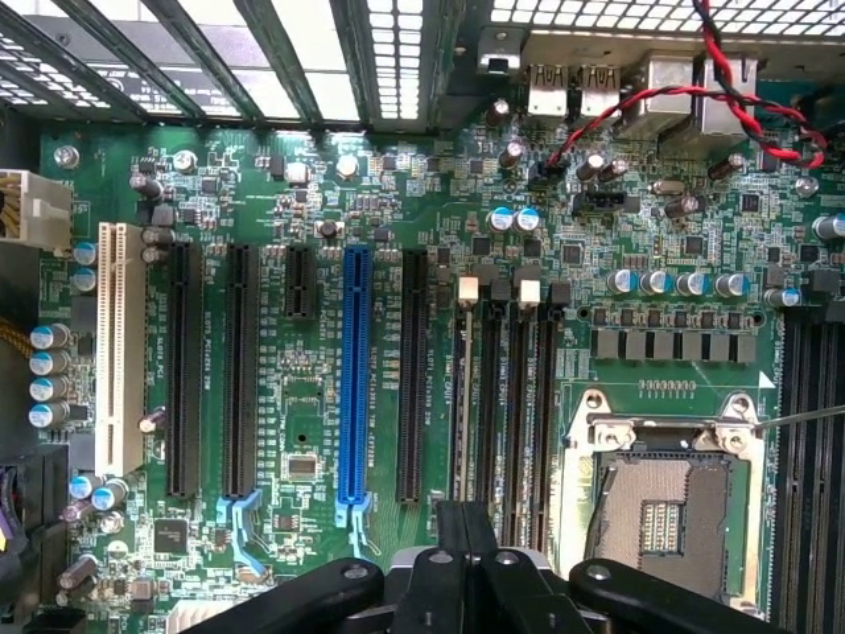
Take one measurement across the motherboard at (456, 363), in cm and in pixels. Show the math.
Actual size ≈ 27.4 cm
Opposite edges: (34, 377), (781, 353)
Size in pixels = √((781 − 34)² + (377 − 353)²) = 747 px
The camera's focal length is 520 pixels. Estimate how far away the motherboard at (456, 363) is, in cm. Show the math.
Distance from the camera = focal length × actual size ÷ size in pixels = 520 × 27.4 ÷ 747 = 19.1 cm
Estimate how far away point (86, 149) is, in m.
0.185
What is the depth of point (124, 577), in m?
0.190
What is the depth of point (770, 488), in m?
0.196
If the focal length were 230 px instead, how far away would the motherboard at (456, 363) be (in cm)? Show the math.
Distance from the camera = focal length × actual size ÷ size in pixels = 230 × 27.4 ÷ 747 = 8.4 cm
